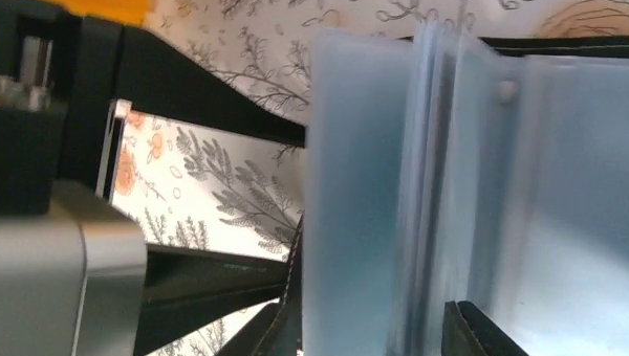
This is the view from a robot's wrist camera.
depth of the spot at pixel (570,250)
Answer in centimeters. Its depth is about 12.2 centimeters.
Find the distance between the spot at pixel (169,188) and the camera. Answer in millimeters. I'd estimate 254 millimeters.
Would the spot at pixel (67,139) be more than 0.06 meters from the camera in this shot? Yes
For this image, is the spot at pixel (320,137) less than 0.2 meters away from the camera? Yes
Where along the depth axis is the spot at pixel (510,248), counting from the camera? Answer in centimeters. The camera is 13.2 centimeters from the spot at pixel (510,248).
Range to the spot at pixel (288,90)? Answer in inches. 7.6 inches from the camera.
